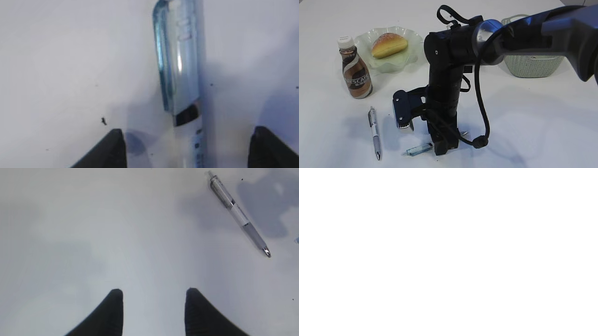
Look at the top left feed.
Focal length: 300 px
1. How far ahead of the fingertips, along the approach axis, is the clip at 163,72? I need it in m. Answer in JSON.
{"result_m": 0.006}
